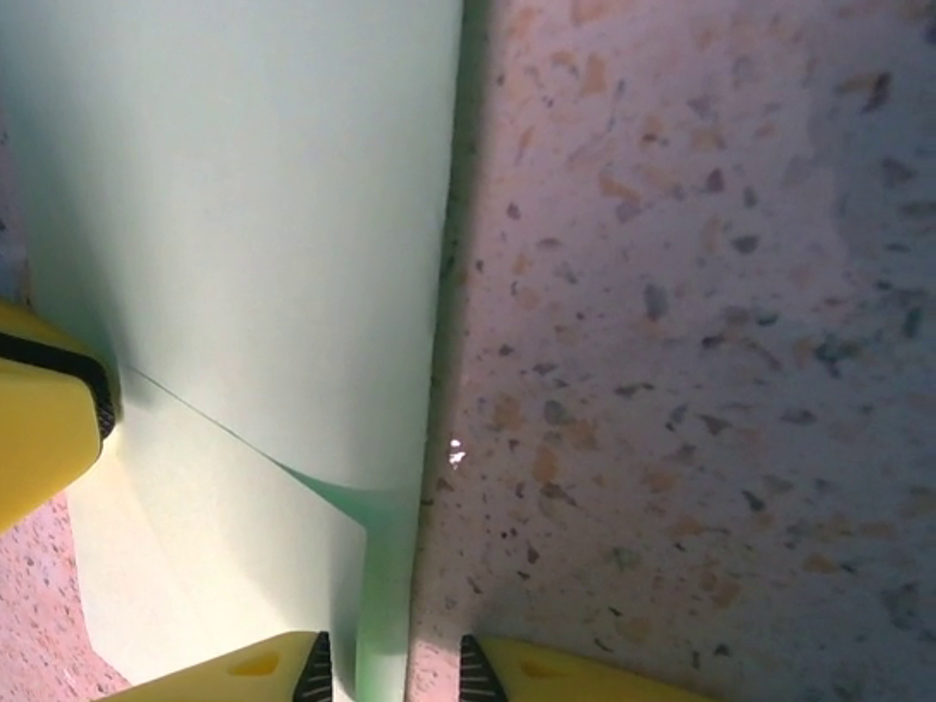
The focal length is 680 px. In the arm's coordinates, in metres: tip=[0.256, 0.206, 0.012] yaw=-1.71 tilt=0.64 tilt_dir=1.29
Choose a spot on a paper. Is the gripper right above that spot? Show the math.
Paper: at (234, 159)
Where the gripper would land: (422, 640)
Gap right in the picture ~ -0.029 m
Gap up in the picture ~ 0.066 m
Picture right, in the arm's axes = (cos(yaw), sin(yaw)) = (cos(-1.71), sin(-1.71)) = (-0.139, -0.990)
Picture up, in the arm's axes = (-sin(yaw), cos(yaw)) = (0.990, -0.139)
Move = gap right * picture right + gap up * picture up = -0.029 * (-0.139, -0.990) + 0.066 * (0.990, -0.139) = (0.069, 0.020) m
Target = tip + move = (0.256, 0.206) + (0.069, 0.020) = (0.325, 0.226) m
Distance to move = sqrt(0.069**2 + 0.020**2) = 0.072 m
Lined up (within 0.02 m)? 0.072 >= 0.02, so no
